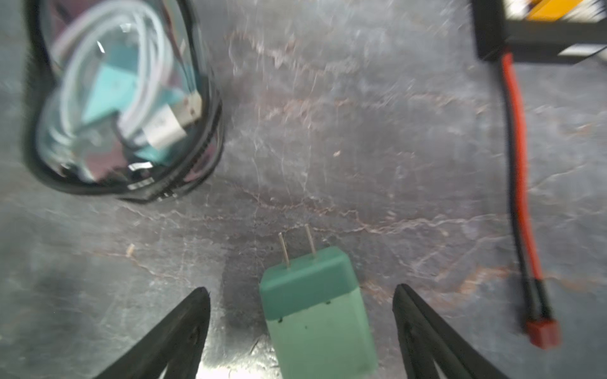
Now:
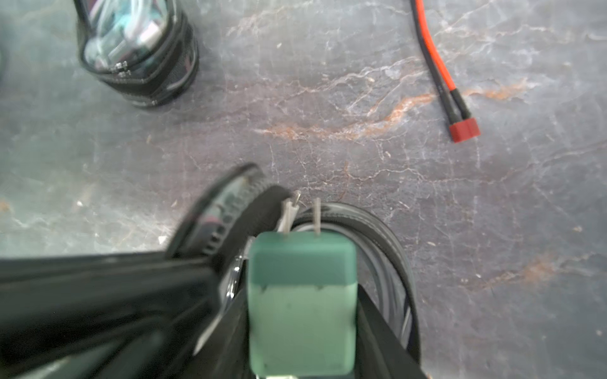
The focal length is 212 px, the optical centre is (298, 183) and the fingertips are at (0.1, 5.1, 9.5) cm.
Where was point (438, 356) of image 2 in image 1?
out of view
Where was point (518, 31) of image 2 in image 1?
[599, 213]
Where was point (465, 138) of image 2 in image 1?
[547, 344]
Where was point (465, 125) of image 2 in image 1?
[549, 331]
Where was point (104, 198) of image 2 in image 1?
[43, 335]
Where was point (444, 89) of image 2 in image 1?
[528, 276]
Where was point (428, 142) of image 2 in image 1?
[499, 331]
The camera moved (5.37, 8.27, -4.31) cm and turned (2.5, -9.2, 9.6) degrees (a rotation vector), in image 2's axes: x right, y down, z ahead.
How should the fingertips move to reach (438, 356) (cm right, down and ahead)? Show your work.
In image 1: out of view, so can't triangulate
Estimated depth ≈ 11.7 cm
Right of the camera ≈ 7.7 cm
Down from the camera ≈ 8.9 cm
Offset = (right, down, depth) - fingertips = (7.7, 8.9, 11.7) - (0.1, 5.1, 9.5) = (7.6, 3.8, 2.2) cm
Would closing now pinch that exact spot? no
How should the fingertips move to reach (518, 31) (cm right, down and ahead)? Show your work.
In image 1: (599, 213)
Lens distortion: small
Without the rotation = (599, 213) rotated by (-2.5, 9.2, -9.6) degrees = (737, 163)
Shift in x = 737 - 518 = 219 px
Pixels from centre = 737 - 298 = 439 px
Depth = (focal length * move right - pixels from centre * move ahead) / shift = (212 * 5.37 - 439 * (-4.31)) / 219 = (1138.44 - (-1892.09)) / 219 = 3030.53 / 219 = 13.8 cm
Right of the camera ≈ 14.4 cm
Down from the camera ≈ -9.2 cm
Offset = (right, down, depth) - fingertips = (14.4, -9.2, 13.8) - (0.1, 5.1, 9.5) = (14.3, -14.3, 4.3) cm
Would closing now pinch that exact spot? no
